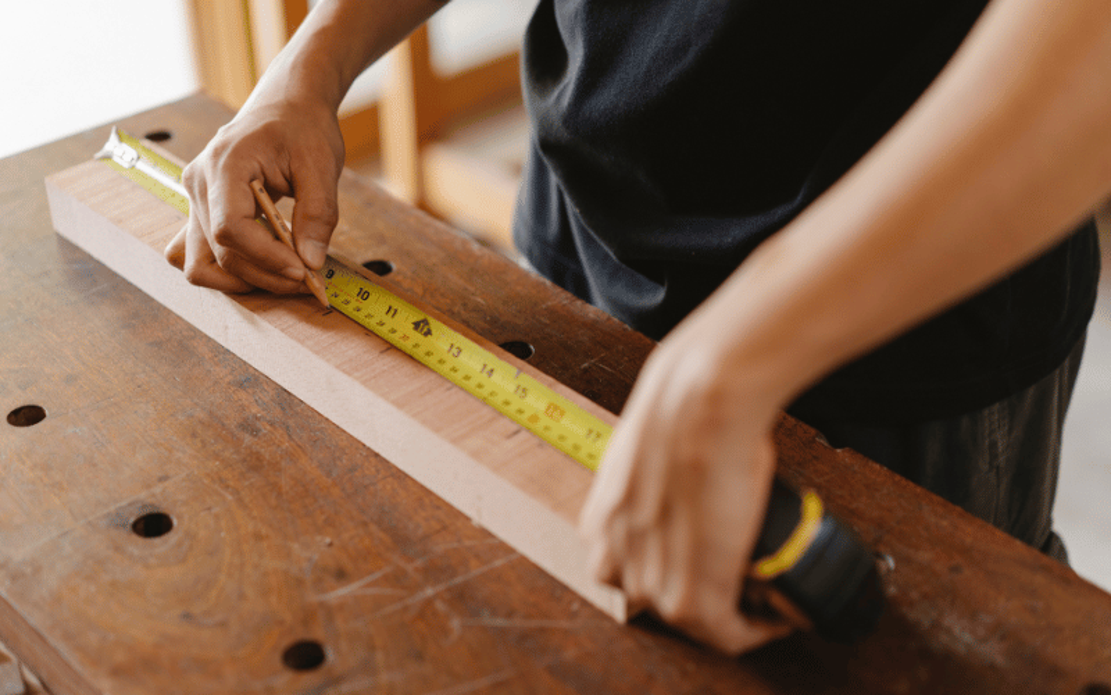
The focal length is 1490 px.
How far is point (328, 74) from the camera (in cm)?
99.0
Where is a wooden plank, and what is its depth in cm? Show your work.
Position in the image: (356, 382)
Endpoints: (47, 182), (622, 599)
Size in the image = √((622 − 47)² + (599 − 182)²) = 710 px
Real size ≈ 41.3 cm
Distance from the camera = focal length × real size ÷ size in the image = 1490 × 41.3 ÷ 710 = 86.7 cm
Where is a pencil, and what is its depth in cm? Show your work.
Position in the image: (288, 239)
Endpoints: (252, 181), (328, 306)
Size in the image = √((328 − 252)² + (306 − 181)²) = 146 px
Real size ≈ 9.1 cm
Distance from the camera = focal length × real size ÷ size in the image = 1490 × 9.1 ÷ 146 = 92.9 cm
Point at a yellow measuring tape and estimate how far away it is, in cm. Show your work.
Position in the image: (408, 330)
Endpoints: (104, 146), (604, 446)
Size in the image = √((604 − 104)² + (446 − 146)²) = 583 px
Real size ≈ 34.8 cm
Distance from the camera = focal length × real size ÷ size in the image = 1490 × 34.8 ÷ 583 = 88.9 cm
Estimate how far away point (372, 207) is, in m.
1.108
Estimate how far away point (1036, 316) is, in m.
0.928
